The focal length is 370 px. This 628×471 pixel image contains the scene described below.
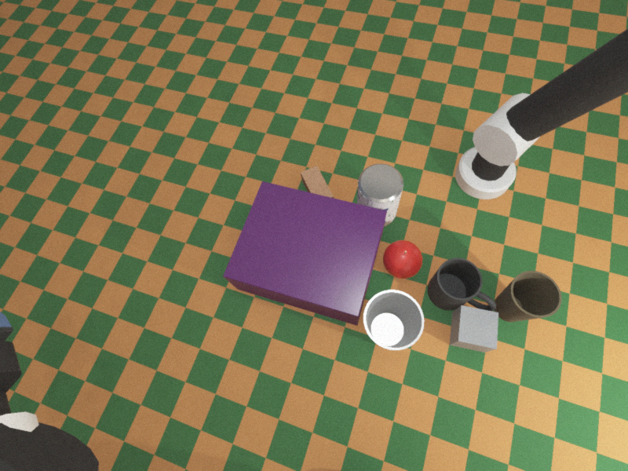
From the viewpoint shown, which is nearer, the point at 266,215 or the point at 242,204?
the point at 266,215

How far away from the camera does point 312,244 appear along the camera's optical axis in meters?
0.60

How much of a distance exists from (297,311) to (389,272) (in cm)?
17.3

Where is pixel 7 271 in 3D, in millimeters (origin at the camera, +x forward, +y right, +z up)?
(737, -605, -70)

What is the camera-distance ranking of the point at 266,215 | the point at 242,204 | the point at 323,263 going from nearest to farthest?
1. the point at 323,263
2. the point at 266,215
3. the point at 242,204

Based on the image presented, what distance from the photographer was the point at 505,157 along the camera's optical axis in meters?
0.58

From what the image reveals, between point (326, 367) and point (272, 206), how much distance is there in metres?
0.28

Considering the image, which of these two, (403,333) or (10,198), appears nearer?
(403,333)

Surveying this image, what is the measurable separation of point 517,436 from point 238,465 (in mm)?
423

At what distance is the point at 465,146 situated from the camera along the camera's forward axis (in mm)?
749

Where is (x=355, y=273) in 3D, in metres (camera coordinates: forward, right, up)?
(0.579, 0.065, -0.059)

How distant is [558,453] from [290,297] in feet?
1.48

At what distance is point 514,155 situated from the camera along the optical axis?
561 mm

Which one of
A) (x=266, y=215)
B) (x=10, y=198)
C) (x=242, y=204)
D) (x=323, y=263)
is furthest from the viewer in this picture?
(x=10, y=198)

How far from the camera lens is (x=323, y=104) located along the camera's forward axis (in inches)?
32.36

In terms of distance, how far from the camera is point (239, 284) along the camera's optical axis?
24.51 inches

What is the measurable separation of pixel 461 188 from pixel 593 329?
0.32 metres

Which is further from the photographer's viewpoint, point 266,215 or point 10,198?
point 10,198

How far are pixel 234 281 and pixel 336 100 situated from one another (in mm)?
466

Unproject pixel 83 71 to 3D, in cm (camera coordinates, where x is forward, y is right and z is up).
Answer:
(92.8, -57.3, 40.7)

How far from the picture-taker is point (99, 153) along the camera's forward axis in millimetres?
827

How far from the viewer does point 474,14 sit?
2.891ft

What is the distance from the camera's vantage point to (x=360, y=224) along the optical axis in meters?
0.61
